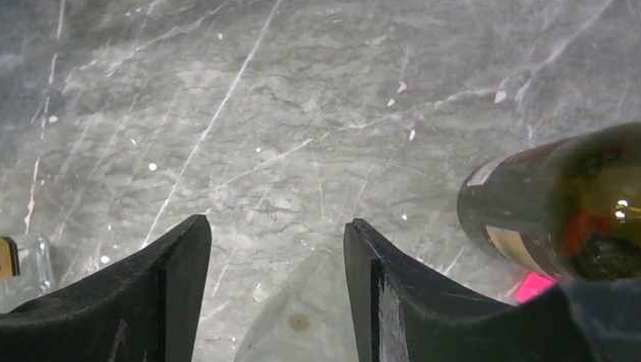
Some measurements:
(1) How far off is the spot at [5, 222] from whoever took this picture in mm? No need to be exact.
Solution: ~397 millimetres
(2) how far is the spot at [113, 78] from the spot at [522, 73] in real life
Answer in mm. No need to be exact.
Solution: ~354 millimetres
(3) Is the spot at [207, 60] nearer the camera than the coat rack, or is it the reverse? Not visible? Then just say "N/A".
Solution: N/A
